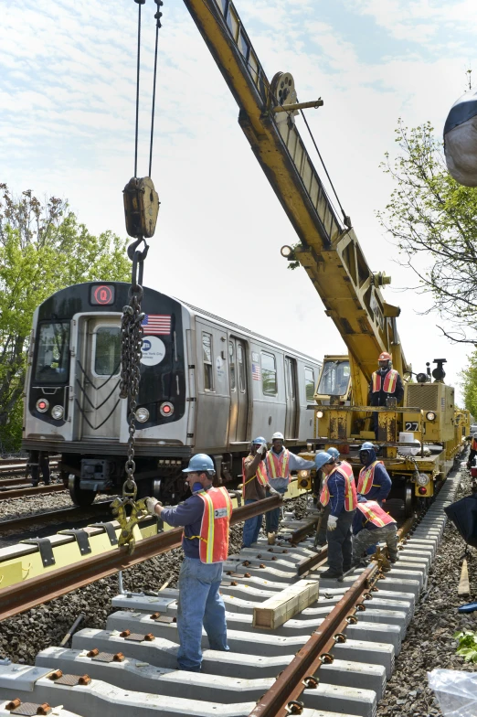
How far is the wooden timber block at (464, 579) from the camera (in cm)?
744.9
